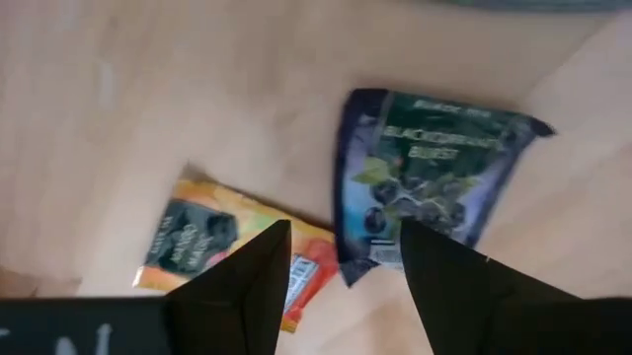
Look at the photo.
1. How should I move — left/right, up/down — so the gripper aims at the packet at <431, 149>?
right by 26 millimeters / up by 29 millimeters
